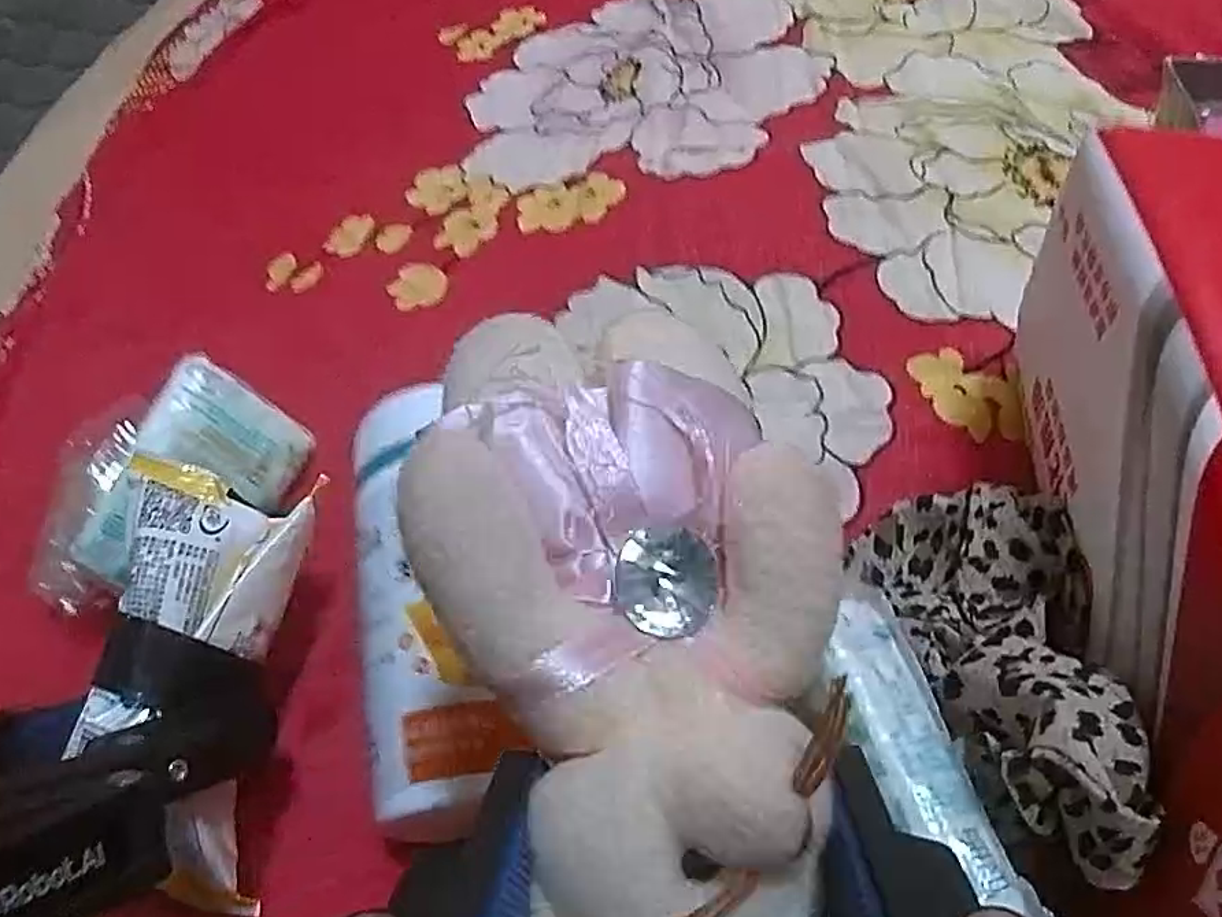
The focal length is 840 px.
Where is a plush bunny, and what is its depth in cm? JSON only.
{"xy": [682, 805], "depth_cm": 9.4}
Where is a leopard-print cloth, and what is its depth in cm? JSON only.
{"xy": [980, 576], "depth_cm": 17.6}
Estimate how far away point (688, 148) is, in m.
0.288
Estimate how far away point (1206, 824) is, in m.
0.109
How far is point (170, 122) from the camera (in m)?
0.416
